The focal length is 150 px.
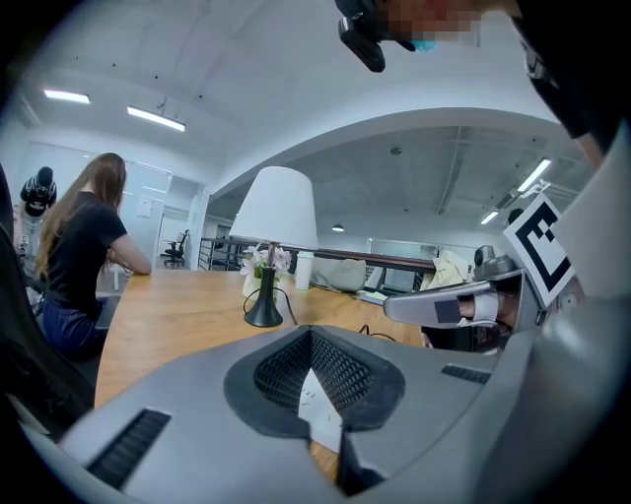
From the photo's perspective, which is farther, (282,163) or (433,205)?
(433,205)

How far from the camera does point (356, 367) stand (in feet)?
0.19

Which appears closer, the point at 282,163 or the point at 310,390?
the point at 310,390

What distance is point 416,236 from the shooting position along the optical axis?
457.0cm

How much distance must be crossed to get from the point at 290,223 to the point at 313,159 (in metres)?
3.44

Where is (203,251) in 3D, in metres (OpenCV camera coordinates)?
(-2.949, -0.030, 3.485)

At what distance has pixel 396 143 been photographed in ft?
6.70

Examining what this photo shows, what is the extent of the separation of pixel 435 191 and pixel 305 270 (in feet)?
14.21

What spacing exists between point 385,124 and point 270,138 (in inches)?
67.41

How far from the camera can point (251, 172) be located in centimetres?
221.3

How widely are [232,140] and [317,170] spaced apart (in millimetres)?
2277

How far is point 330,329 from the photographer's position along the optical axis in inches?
3.87

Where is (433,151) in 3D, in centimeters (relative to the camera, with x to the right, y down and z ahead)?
(213.3, -181.3, 191.3)

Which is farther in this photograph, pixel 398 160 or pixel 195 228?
pixel 195 228

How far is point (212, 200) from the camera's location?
11.832 feet

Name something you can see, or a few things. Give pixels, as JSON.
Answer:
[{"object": "person", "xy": [84, 246]}, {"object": "strip", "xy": [320, 413]}]

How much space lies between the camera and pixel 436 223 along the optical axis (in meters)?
4.12

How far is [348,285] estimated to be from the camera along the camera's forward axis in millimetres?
744
